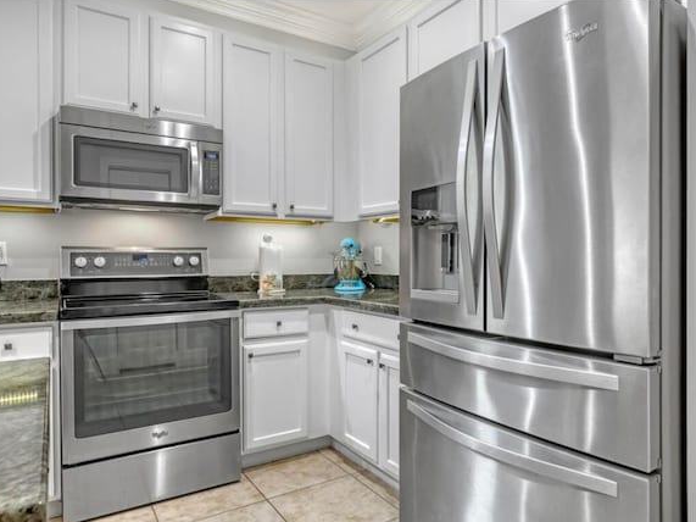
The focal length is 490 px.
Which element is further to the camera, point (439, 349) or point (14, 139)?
point (14, 139)

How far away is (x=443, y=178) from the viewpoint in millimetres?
1537

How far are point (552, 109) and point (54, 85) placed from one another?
209cm

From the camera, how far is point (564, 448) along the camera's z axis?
1.17 m

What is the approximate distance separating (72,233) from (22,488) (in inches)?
88.8

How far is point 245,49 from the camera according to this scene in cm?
261

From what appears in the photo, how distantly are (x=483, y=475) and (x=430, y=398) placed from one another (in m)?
0.30

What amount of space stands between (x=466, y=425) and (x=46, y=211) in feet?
7.00

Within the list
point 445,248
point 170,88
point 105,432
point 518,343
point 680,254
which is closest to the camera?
point 680,254

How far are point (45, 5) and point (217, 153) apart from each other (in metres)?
0.93

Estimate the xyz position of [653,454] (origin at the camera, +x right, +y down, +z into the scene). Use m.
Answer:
(0.65, 0.41, 1.02)

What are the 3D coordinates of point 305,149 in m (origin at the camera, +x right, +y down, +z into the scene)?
(-0.24, -0.64, 2.81)

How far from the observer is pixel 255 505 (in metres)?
2.05

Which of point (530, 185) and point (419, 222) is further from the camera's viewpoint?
point (419, 222)

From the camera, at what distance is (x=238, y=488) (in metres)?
2.21

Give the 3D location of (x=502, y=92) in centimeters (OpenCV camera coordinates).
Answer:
(42, -46, 132)

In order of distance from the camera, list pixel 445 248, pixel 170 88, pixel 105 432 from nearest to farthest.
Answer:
1. pixel 445 248
2. pixel 105 432
3. pixel 170 88

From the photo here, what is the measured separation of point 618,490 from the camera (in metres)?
1.06

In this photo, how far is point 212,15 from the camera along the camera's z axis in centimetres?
275

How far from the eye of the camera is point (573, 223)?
115cm

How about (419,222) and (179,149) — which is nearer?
(419,222)

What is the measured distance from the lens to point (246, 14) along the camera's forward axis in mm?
2785

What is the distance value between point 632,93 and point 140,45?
7.12 ft
